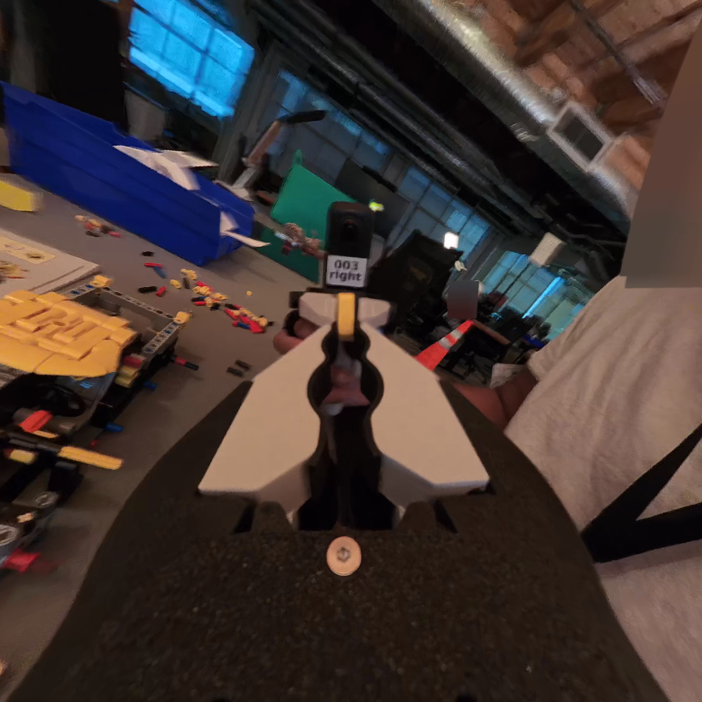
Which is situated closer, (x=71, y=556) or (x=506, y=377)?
(x=71, y=556)

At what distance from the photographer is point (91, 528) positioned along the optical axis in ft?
0.48

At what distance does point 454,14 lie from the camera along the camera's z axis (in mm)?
2597

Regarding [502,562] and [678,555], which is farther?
[678,555]

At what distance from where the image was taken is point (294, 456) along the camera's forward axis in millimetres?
70

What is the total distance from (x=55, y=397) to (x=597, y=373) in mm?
391

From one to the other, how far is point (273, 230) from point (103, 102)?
0.79 meters

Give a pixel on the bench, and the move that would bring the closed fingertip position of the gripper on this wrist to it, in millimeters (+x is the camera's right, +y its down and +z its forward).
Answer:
(212, 353), offset (-147, 17, 161)

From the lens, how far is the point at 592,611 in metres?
0.05

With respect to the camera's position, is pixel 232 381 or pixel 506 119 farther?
pixel 506 119

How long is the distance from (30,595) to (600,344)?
414 mm

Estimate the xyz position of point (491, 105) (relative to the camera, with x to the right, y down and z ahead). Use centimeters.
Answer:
(151.0, -263.0, 315.5)

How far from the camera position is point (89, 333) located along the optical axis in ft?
0.53

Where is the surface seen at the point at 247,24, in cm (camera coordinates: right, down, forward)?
(-173.3, -546.1, 492.3)

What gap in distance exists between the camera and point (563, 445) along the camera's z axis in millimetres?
261

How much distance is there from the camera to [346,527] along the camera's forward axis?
0.21 m

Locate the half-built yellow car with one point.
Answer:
[72,342]

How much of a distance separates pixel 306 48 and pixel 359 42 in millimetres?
1225

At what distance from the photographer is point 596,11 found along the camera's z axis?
2.26 meters
